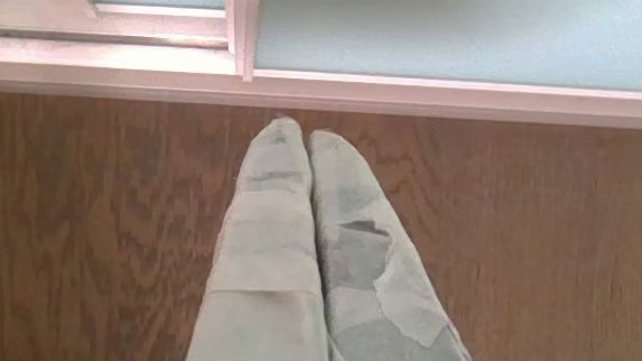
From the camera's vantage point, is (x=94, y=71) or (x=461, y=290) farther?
(x=461, y=290)

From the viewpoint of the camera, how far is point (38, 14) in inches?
19.82

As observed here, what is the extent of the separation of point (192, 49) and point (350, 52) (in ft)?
0.391

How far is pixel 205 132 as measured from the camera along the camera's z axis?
587 mm

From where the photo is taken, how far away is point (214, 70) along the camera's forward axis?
0.538 m

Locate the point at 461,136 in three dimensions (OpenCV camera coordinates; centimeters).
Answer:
(11.5, -3.8, 62.9)

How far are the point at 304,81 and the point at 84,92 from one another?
0.592ft

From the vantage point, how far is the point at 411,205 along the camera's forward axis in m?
0.616

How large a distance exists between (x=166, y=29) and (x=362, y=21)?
0.533 feet

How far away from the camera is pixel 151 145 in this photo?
580 mm

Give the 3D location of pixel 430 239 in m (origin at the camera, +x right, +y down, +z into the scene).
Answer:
(0.088, 0.049, 0.616)

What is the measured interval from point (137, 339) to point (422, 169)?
0.911 feet

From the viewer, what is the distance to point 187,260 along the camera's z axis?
1.900 ft

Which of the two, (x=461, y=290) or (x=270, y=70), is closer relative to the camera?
(x=270, y=70)

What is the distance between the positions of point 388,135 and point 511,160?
4.25 inches

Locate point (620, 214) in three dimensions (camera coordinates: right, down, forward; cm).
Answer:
(25.1, 2.9, 64.1)

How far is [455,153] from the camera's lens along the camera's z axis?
2.055 feet

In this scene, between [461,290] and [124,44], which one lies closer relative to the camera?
[124,44]

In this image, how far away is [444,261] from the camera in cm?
61.6

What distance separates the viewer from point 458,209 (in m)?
0.622

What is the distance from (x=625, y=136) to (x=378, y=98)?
0.225 meters
